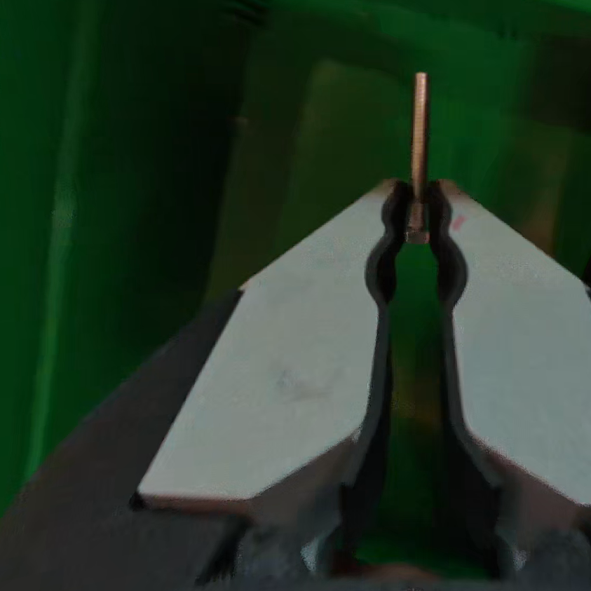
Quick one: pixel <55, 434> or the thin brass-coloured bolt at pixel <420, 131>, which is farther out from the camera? Looks like pixel <55, 434>.
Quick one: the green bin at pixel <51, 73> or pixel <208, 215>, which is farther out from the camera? Looks like pixel <208, 215>.
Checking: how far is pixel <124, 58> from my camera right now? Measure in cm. That's 14.2 cm.
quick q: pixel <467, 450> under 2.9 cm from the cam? No.
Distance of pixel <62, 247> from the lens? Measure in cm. I'd say 14.8 cm.
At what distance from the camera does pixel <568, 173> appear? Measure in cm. 17.3 cm or so.
